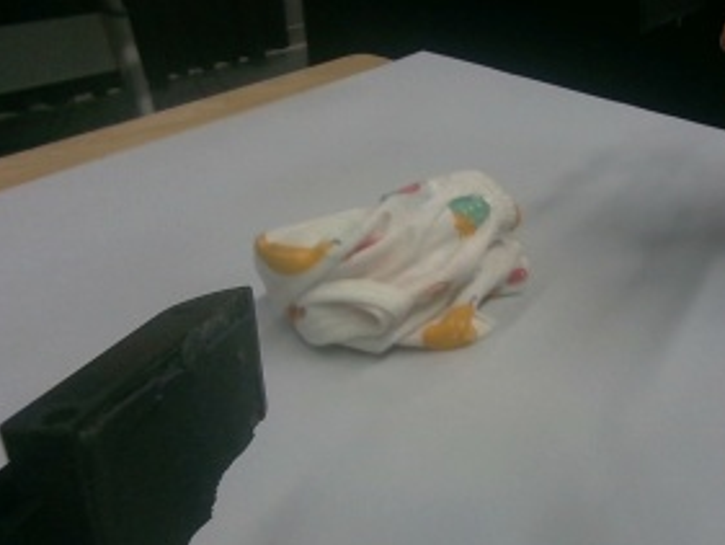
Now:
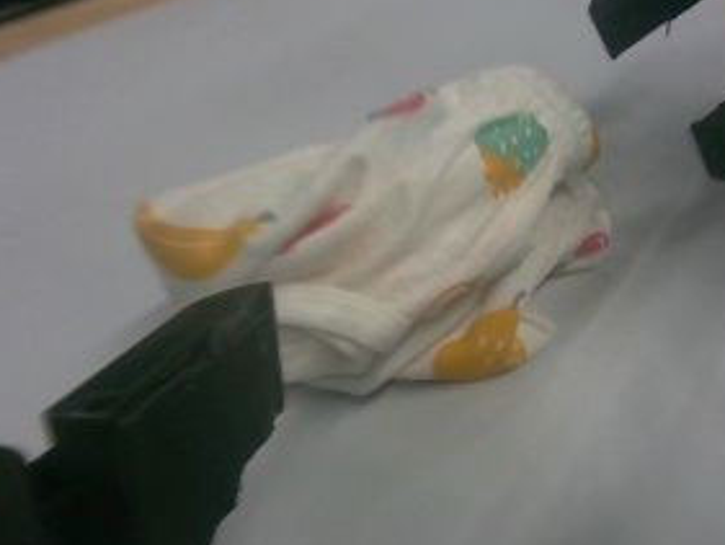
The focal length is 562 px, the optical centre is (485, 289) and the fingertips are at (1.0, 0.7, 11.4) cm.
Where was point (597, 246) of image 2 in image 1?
[520, 278]
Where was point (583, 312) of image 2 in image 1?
[512, 316]
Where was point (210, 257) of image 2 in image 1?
[304, 262]
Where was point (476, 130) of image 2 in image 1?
[449, 202]
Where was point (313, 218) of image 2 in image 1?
[361, 243]
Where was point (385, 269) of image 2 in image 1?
[400, 272]
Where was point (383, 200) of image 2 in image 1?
[399, 235]
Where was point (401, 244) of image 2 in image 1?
[409, 259]
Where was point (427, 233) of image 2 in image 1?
[423, 254]
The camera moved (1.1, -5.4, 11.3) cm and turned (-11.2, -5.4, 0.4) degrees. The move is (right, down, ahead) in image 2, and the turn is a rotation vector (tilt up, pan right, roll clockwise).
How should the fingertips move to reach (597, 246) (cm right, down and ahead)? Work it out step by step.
Match in image 1: (520, 278)
Lens distortion: small
Without the rotation = (520, 278) rotated by (11.2, 5.4, -0.4) degrees = (575, 165)
Disparity in y = 165 - 246 = -81 px
Pixels from centre = 165 - 289 = -124 px
Depth = (focal length × move down - pixels from centre × move ahead) / disparity = (562 × (-5.4) - (-124) × 11.3) / (-81) = (-3034.8 - (-1401.2)) / (-81) = -1633.6 / (-81) = 20.2 cm
Right of the camera = (x - centre x) × depth / focal length = (597 - 485) × 20.2 / 562 = 4.0 cm
Down from the camera = (y - centre y) × depth / focal length = (246 - 289) × 20.2 / 562 = -1.5 cm
From the fingertips = (right, down, depth) - fingertips = (4.0, -1.5, 20.2) - (1.0, 0.7, 11.4) = (3.0, -2.2, 8.8) cm
If I closed now, would that point be between the fingertips? no
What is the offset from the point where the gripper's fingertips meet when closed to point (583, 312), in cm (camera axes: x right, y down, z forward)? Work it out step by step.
Match in image 1: (512, 316)
Lens distortion: small
Without the rotation = (512, 316) rotated by (11.2, 5.4, -0.4) degrees = (566, 205)
Disparity in y = 205 - 312 = -107 px
Pixels from centre = 205 - 289 = -84 px
Depth = (focal length × move down - pixels from centre × move ahead) / disparity = (562 × (-5.4) - (-84) × 11.3) / (-107) = (-3034.8 - (-949.2)) / (-107) = -2085.6 / (-107) = 19.5 cm
Right of the camera = (x - centre x) × depth / focal length = (583 - 485) × 19.5 / 562 = 3.4 cm
Down from the camera = (y - centre y) × depth / focal length = (312 - 289) × 19.5 / 562 = 0.8 cm
From the fingertips = (right, down, depth) - fingertips = (3.4, 0.8, 19.5) - (1.0, 0.7, 11.4) = (2.4, 0.1, 8.1) cm
If I closed now, would that point be between the fingertips? no
